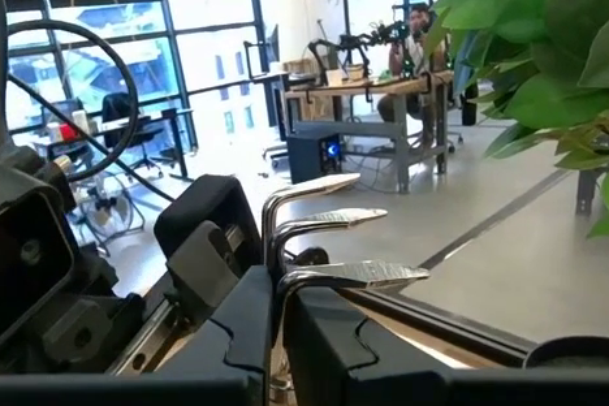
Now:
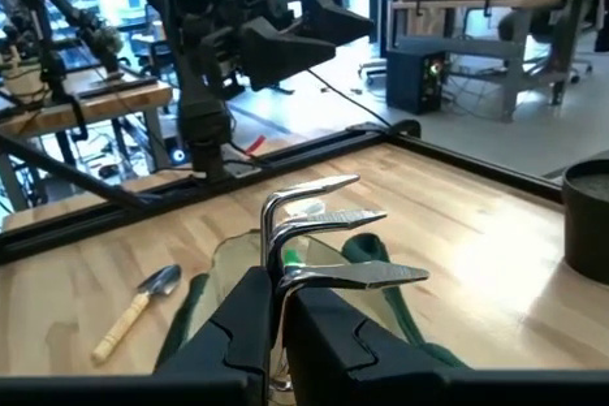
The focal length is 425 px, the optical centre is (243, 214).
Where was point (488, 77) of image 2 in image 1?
[380, 154]
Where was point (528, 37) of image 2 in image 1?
[407, 117]
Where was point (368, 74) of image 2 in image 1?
[272, 158]
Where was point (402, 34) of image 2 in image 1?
[298, 120]
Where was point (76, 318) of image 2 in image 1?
out of view
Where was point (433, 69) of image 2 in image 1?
[331, 151]
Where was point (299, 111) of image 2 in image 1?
hidden
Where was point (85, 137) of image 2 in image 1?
out of view
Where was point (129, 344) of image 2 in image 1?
out of view
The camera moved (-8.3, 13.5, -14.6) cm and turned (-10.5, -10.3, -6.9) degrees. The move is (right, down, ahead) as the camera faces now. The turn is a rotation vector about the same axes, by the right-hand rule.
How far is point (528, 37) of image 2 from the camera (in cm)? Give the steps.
Match in image 1: (407, 117)
Lens distortion: small
Corrected for the turn = (407, 117) rotated by (10.5, 10.3, 6.9) degrees = (534, 46)
Shift in y = 46 - 37 = 9 px, too small to triangulate
Estimated depth: about 317.3 cm
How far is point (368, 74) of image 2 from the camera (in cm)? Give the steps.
Match in image 1: (272, 158)
Lens distortion: small
Corrected for the turn = (272, 158) rotated by (10.5, 10.3, 6.9) degrees = (366, 82)
Shift in y = 82 - 74 = 8 px, too small to triangulate
Estimated depth: about 447.3 cm
